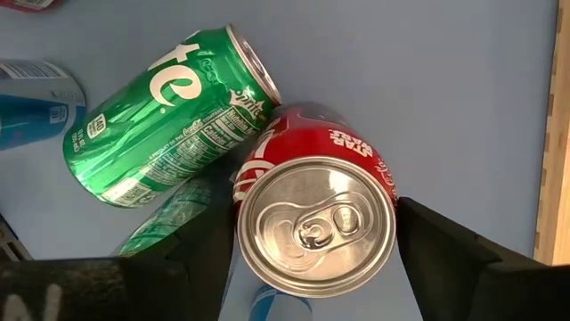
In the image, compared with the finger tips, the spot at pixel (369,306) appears lower.
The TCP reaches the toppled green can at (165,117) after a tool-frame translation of 6.5 cm to the left, 2.9 cm up and 3.2 cm forward.
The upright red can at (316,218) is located 1.5 cm from the end effector's fingertips.
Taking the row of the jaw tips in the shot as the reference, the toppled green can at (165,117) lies above it.
